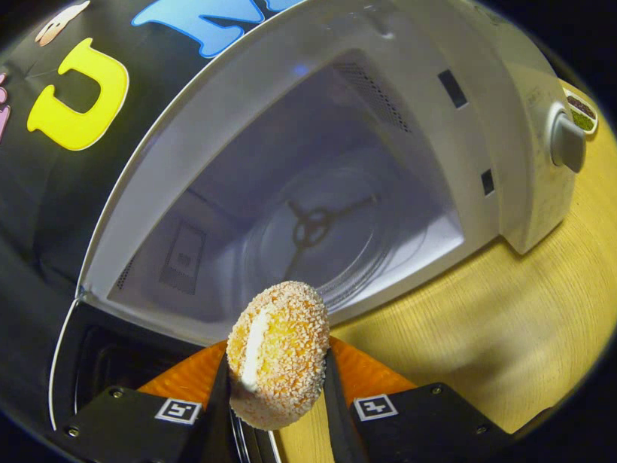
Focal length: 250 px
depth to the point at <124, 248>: 0.117 m.
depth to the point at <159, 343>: 0.168 m.
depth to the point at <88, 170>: 0.381 m.
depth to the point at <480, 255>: 0.197 m.
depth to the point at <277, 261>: 0.303 m.
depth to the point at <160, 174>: 0.094 m.
